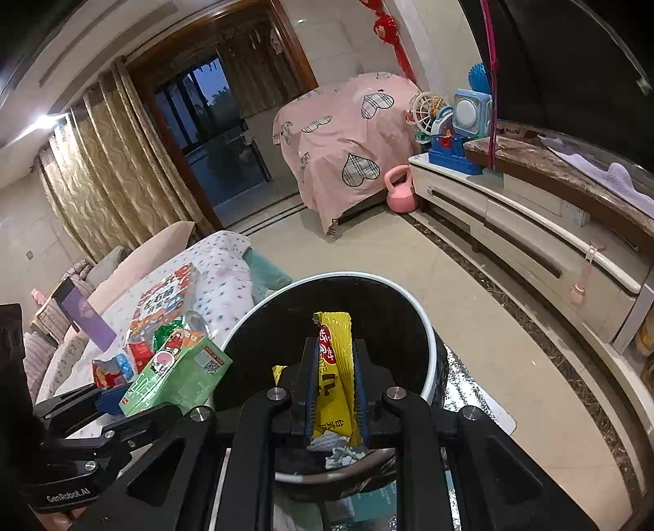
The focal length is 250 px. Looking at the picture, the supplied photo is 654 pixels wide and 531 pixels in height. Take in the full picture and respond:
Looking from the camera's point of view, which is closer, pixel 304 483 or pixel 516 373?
pixel 304 483

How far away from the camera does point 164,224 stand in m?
1.942

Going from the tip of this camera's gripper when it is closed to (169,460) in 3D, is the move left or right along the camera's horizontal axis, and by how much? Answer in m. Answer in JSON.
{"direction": "left", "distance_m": 0.048}

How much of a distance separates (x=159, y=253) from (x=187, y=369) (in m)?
1.720

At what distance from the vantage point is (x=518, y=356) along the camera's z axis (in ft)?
1.806

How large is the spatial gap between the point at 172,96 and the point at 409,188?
11.808ft

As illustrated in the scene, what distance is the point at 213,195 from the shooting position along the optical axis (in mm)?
3268

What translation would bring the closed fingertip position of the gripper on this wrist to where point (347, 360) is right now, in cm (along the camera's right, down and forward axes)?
(0.6, 0.0, -1.8)

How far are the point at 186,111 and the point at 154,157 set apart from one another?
174.0cm

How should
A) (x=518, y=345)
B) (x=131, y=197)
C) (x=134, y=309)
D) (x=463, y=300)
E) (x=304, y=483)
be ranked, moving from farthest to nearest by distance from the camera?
(x=131, y=197)
(x=463, y=300)
(x=518, y=345)
(x=134, y=309)
(x=304, y=483)

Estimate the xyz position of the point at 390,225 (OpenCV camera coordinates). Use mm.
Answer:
(314, -295, 1305)

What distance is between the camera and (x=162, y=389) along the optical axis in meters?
0.115

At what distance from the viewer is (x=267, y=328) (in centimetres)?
26.9

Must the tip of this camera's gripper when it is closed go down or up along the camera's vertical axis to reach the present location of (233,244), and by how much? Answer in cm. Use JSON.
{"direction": "up", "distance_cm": 12.8}

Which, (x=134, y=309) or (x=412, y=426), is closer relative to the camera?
(x=412, y=426)

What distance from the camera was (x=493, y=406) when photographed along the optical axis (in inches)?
13.29

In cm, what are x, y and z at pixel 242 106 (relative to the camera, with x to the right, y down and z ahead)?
(-121.7, -234.1, 264.1)

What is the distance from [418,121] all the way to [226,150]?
2974mm

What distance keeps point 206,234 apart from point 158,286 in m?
1.867

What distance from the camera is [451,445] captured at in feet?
0.200

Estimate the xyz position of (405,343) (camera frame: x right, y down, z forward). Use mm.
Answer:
(68, 60, 225)

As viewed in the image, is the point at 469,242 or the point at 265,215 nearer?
the point at 469,242

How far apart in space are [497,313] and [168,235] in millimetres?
2079

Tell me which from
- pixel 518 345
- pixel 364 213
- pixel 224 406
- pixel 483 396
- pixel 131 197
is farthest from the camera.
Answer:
pixel 131 197

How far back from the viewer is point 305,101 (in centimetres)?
157.0

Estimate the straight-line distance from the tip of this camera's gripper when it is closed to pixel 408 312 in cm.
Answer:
9.8

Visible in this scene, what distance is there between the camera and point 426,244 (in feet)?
3.557
